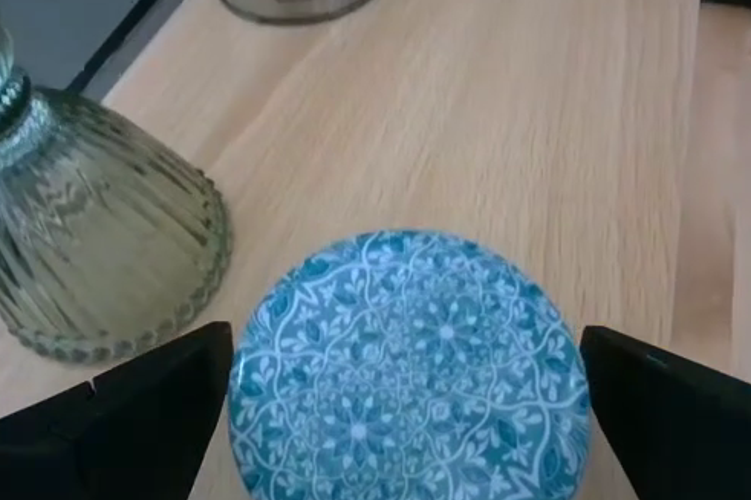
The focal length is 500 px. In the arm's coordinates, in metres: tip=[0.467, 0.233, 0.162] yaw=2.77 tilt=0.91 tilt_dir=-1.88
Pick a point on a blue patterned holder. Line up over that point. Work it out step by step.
Blue patterned holder: at (409, 401)
Spot straight below the gripper: (403, 345)
Gap right in the image ≈ 0.000 m
Gap up in the image ≈ -0.018 m
Image right, in the arm's axes = (cos(yaw), sin(yaw)) = (cos(2.77), sin(2.77)) = (-0.932, 0.363)
Image up, in the arm's axes = (-sin(yaw), cos(yaw)) = (-0.363, -0.932)
Move = gap right · image right + gap up · image up = 0.000 · (-0.932, 0.363) + (-0.018) · (-0.363, -0.932) = (0.007, 0.017) m
New position = tip + move = (0.467, 0.233) + (0.007, 0.017) = (0.474, 0.250) m
Distance to move = √(0.007² + 0.017²) = 0.018 m
Lined up to begin with (within 0.02 m)? 0.018 < 0.02, so yes
